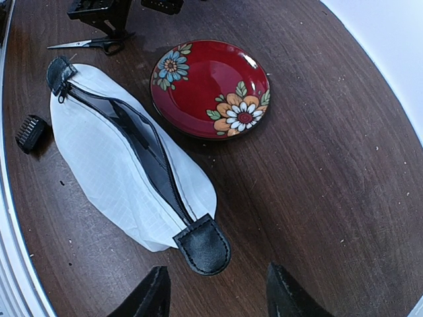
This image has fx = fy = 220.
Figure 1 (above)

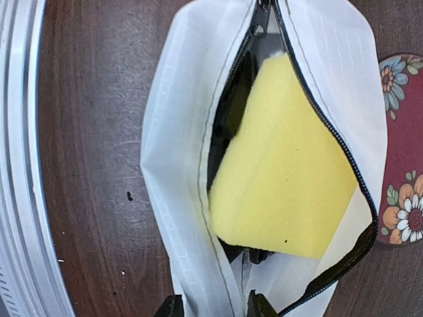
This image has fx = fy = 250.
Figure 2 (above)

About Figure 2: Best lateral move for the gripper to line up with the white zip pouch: right.
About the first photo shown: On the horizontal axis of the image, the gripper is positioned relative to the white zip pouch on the right.
